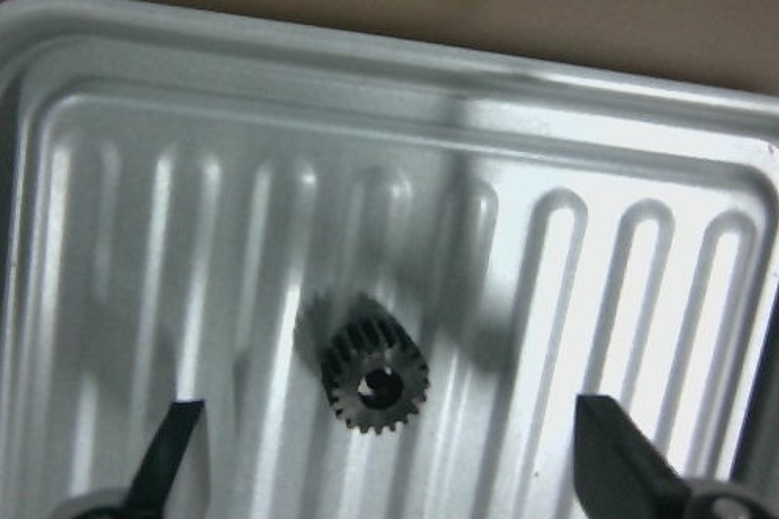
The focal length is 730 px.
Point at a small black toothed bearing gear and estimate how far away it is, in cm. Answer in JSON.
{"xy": [373, 370], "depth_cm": 15.6}
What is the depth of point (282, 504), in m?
0.171
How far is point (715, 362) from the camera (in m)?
0.175
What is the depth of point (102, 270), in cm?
15.8
